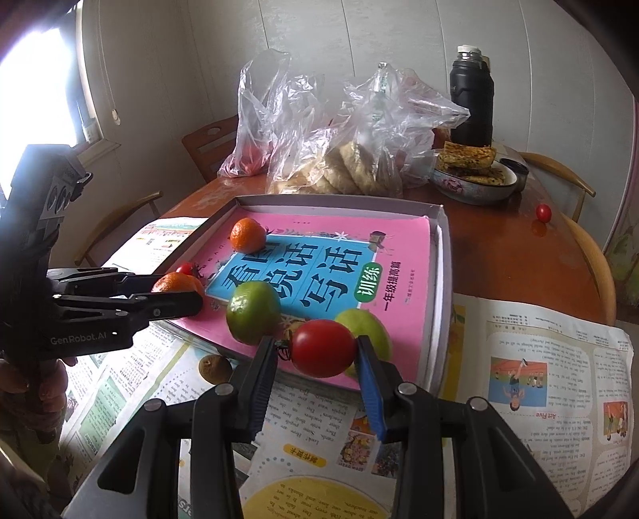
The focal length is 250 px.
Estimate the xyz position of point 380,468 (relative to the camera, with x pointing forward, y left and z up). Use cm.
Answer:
(12.0, -4.1, -12.3)

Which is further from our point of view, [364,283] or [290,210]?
[290,210]

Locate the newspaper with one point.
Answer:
(551, 367)

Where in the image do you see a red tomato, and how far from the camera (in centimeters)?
[322,347], 10.4 centimeters

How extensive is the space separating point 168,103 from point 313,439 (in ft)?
4.744

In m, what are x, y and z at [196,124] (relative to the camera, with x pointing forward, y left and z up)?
(1.044, 0.670, 0.859)

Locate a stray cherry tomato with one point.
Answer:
(543, 212)

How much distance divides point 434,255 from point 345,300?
106 mm

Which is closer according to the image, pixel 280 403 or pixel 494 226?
pixel 280 403

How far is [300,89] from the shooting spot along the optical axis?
1.181ft

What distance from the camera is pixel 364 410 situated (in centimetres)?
15.3

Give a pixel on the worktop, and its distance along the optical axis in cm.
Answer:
[499,256], 23.7 cm

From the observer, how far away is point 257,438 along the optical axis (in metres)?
0.145

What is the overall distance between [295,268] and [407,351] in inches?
5.53

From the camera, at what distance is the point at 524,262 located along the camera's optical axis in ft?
0.731

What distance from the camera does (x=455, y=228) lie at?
11.21 inches

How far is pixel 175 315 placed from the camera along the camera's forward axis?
0.145 metres

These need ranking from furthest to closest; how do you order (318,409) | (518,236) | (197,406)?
(518,236), (318,409), (197,406)

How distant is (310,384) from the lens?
0.148m

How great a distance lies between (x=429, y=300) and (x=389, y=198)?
139 mm

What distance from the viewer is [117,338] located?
91 millimetres
